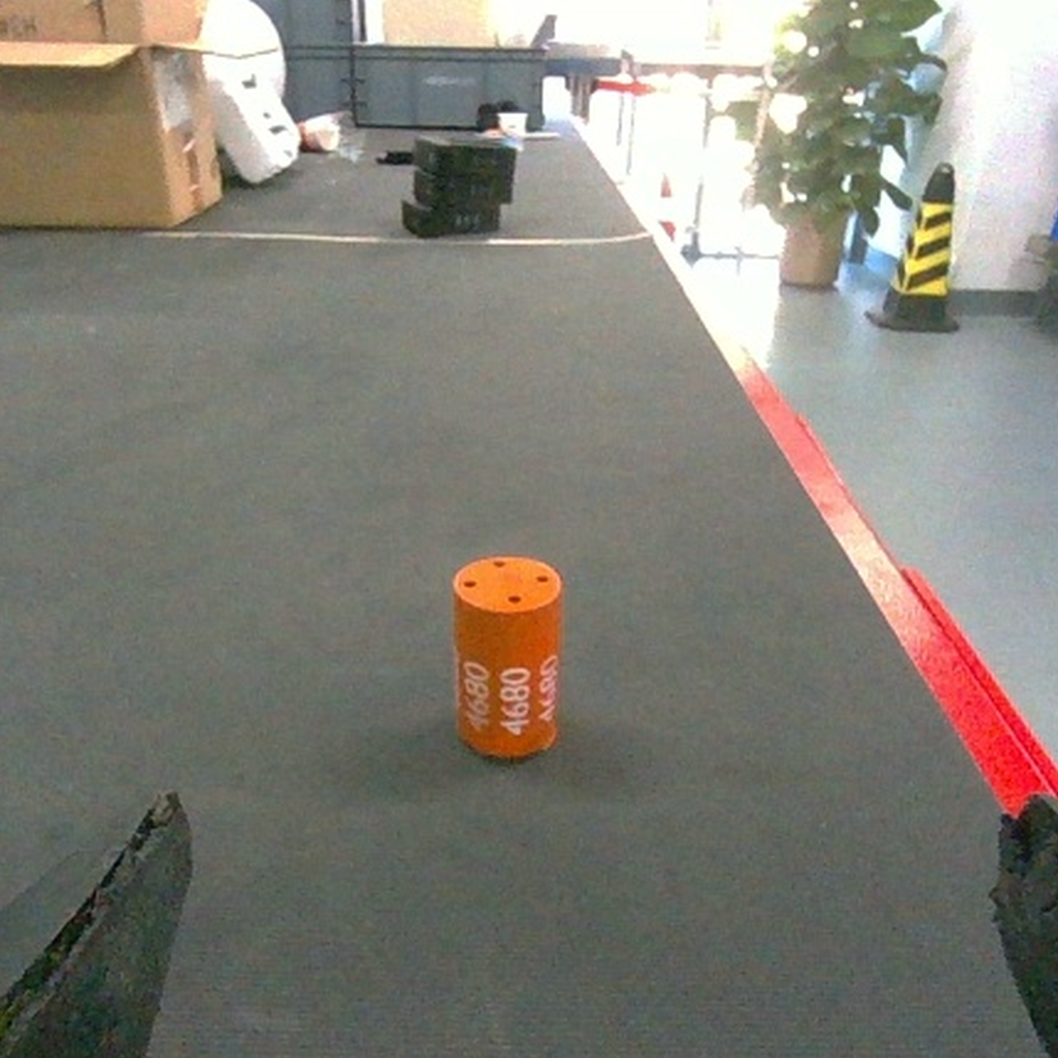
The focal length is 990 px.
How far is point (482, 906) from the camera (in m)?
0.37
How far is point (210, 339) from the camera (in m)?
1.00
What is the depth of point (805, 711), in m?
0.47
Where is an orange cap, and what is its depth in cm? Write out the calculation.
Position in the image: (509, 598)
Edges: (508, 556), (508, 758)
Span in pixels = 758 - 556 = 202 px
Actual span ≈ 8.8 cm
Depth = focal length * actual span / span in pixels = 990 * 8.8 / 202 = 43.1 cm
